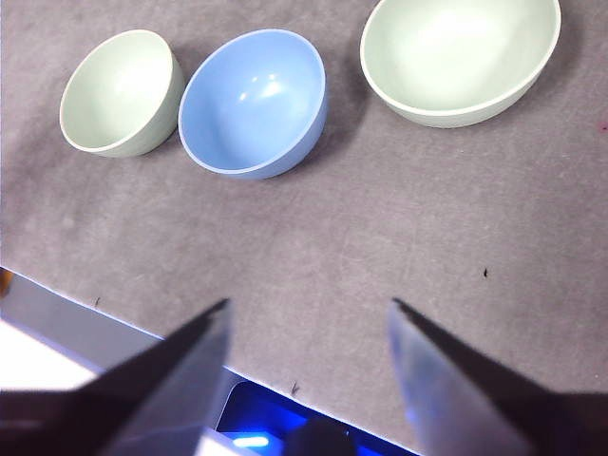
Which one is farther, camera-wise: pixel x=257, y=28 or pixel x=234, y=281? pixel x=257, y=28
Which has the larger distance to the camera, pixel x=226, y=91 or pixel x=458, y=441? pixel x=226, y=91
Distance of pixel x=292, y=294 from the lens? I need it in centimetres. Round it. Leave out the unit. 35
